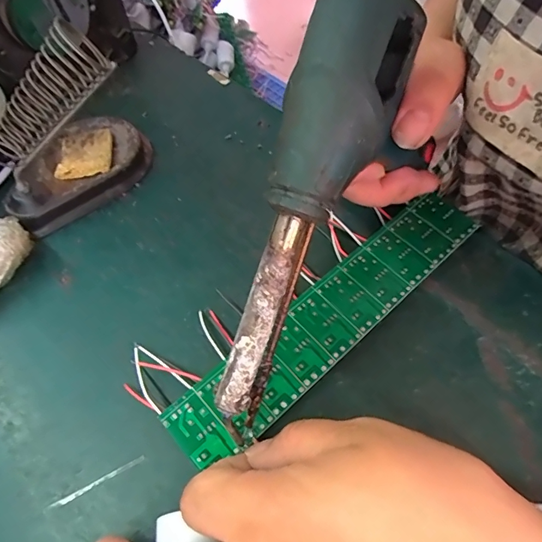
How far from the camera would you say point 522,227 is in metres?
0.250

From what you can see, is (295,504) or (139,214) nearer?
(295,504)

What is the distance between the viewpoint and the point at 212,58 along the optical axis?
0.747 meters

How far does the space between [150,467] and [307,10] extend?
264.5 cm

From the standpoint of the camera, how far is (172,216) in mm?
285

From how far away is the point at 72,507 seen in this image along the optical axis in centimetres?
19.1

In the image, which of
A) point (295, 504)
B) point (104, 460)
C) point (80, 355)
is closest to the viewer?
point (295, 504)

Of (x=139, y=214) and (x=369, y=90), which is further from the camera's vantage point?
(x=139, y=214)

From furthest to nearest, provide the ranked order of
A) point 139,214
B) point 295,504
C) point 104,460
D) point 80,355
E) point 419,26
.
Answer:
point 139,214 > point 80,355 > point 104,460 > point 419,26 > point 295,504

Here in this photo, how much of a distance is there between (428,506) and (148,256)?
20.4 cm

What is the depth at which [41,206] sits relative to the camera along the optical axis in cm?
27.5

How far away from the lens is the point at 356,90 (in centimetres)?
14.9

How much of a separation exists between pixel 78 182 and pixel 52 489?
0.184 metres

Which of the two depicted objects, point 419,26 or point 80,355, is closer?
point 419,26

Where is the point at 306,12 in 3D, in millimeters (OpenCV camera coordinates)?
(198, -1454, 2393)

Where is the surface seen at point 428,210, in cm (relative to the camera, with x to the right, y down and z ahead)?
(9.5, -3.7, 25.8)

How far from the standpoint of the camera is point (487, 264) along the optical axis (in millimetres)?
251

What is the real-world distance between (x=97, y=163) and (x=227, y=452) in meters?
0.209

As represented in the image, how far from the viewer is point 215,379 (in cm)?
20.5

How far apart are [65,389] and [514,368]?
232 millimetres

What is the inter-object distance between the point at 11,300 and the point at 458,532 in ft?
0.835

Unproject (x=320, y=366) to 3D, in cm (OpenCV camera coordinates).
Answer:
(2.4, 4.7, 20.9)

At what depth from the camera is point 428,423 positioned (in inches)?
7.86
